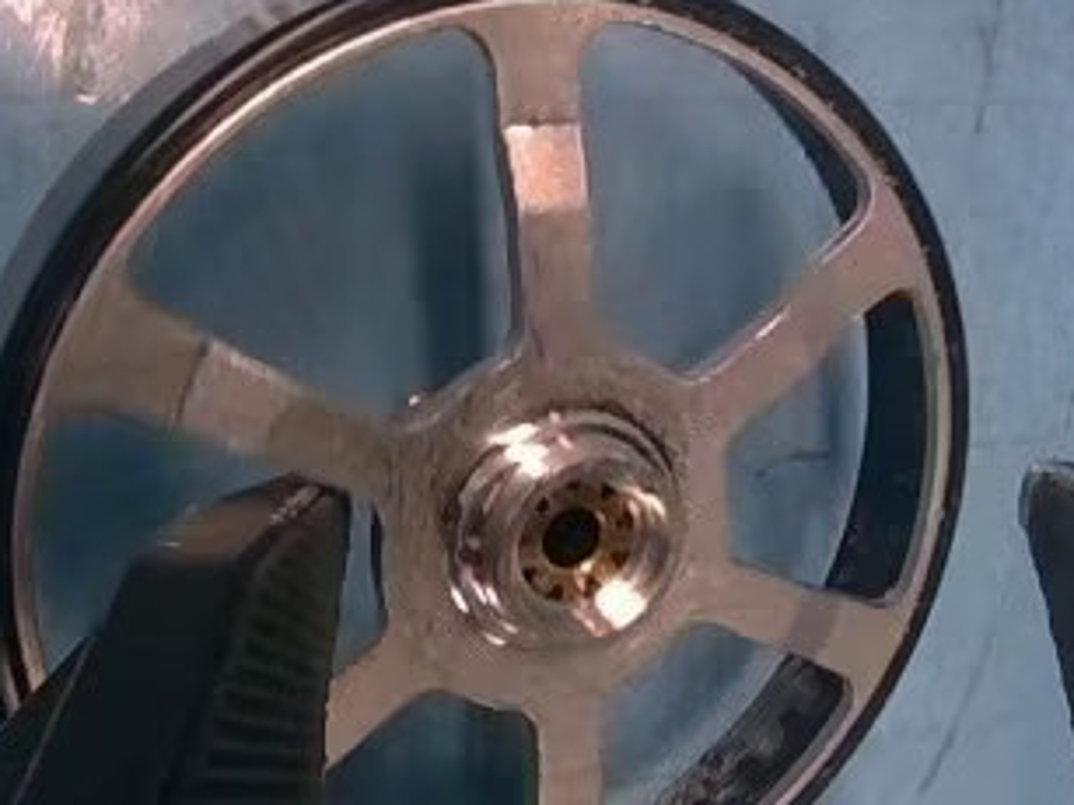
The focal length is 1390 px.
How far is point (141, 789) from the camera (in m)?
0.066
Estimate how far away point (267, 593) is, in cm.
8.2
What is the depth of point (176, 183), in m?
0.103
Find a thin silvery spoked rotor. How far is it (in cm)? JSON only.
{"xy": [554, 498], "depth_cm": 11.1}
